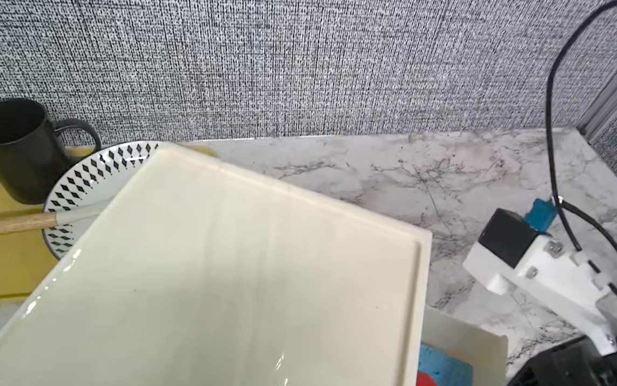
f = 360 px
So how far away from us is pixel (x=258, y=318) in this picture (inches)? Close to 7.3 in.
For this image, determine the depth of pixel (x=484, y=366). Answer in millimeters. 300 mm, roughly.
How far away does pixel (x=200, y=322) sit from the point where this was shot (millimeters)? Pixel (x=200, y=322) sits about 181 mm away.
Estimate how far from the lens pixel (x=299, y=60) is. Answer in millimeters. 547 mm from the camera.
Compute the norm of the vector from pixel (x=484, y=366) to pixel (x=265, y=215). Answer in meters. Close to 0.227 m.
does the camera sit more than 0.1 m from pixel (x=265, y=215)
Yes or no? yes
